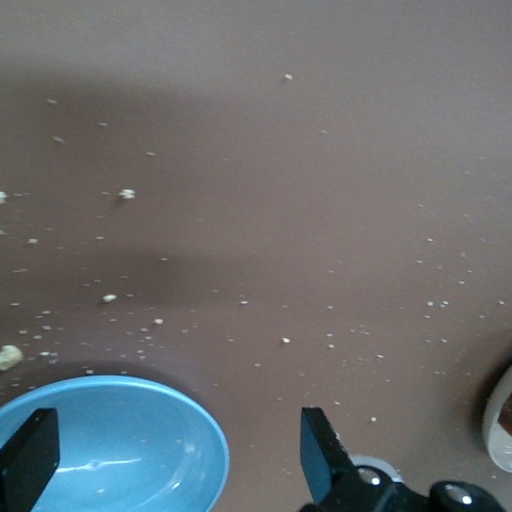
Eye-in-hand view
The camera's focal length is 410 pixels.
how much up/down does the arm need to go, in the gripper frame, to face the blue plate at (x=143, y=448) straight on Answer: down by 9.7 cm
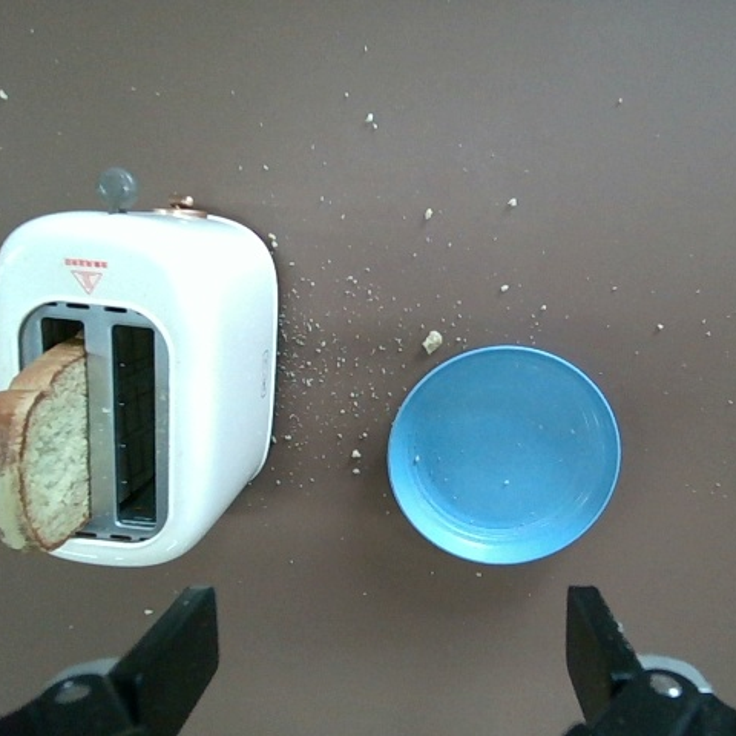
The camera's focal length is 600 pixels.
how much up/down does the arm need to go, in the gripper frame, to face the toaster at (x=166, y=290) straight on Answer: up by 9.5 cm
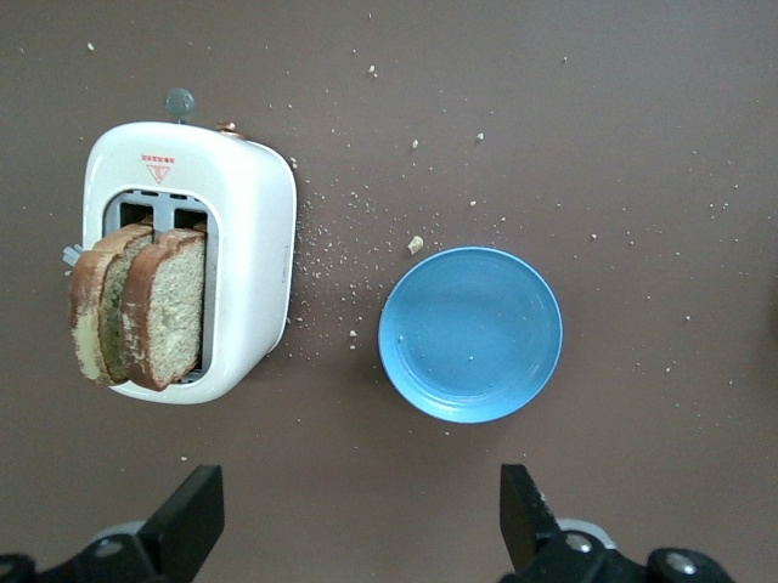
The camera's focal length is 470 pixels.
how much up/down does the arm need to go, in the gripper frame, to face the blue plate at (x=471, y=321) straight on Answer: up by 0.4 cm
